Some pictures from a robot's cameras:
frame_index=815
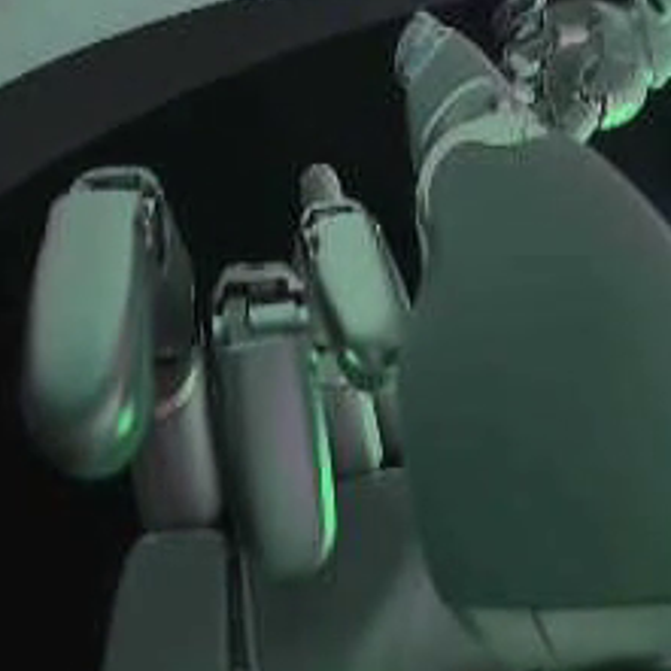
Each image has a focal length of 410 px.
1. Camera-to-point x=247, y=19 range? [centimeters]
Roughly 31.5 cm from the viewpoint.
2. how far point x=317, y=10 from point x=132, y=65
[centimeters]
approx 21.1 cm
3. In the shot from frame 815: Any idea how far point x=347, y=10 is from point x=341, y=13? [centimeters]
0.8 cm or so.
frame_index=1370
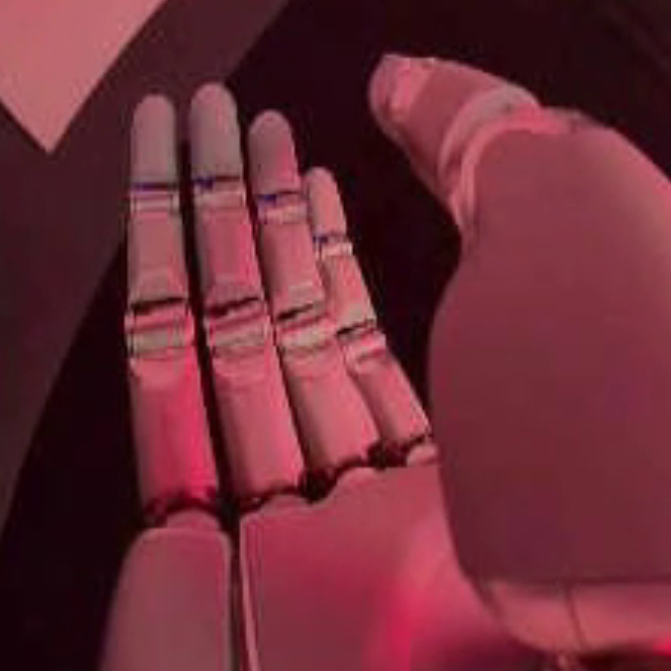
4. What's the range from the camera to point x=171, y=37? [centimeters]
It's about 22.7 cm away.
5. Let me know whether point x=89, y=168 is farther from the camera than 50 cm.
no
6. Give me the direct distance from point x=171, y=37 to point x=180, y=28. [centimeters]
Roughly 0.9 cm in a straight line.
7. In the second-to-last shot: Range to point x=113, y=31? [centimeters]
Around 21.5 cm.
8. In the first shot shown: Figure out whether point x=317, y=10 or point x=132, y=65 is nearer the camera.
Point x=132, y=65 is nearer.
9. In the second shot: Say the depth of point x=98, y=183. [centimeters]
Somewhere near 24.3 cm.
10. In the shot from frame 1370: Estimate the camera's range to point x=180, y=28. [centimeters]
Roughly 23.0 cm from the viewpoint.
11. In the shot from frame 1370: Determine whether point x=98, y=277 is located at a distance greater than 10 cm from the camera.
yes
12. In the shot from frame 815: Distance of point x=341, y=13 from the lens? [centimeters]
Close to 42.3 cm.
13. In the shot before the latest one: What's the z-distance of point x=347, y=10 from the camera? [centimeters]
It's about 42.0 cm away.
